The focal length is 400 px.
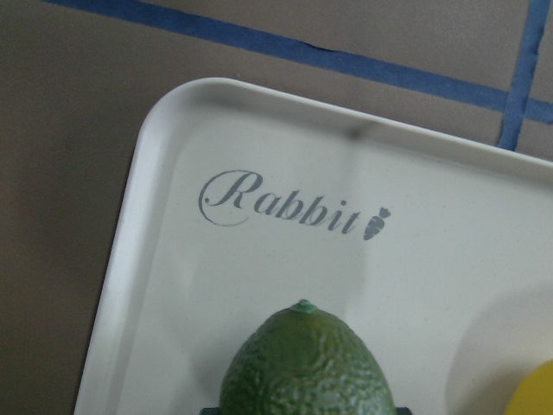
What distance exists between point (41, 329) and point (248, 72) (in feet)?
0.51

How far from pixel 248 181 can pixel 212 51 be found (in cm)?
6.2

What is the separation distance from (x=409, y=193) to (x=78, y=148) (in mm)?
155

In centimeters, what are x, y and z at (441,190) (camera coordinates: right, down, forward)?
(7.7, -0.9, 18.9)

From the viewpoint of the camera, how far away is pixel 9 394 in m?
0.19

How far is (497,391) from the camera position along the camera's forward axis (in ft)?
0.64

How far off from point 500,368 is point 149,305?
6.72 inches

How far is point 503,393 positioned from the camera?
0.636 feet

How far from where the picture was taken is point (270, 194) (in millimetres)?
187

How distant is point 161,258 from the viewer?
187mm

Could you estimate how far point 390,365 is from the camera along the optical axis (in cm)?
19.2

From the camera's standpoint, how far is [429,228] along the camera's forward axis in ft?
0.62

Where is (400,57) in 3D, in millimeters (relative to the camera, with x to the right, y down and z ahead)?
(57, -71, 187)

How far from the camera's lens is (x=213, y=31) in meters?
0.18

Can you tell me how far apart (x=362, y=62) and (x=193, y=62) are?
7.8 cm

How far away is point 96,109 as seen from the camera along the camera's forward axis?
7.24 inches

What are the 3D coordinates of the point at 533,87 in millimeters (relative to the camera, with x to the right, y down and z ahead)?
(121, -58, 189)

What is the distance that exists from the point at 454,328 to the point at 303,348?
0.10m
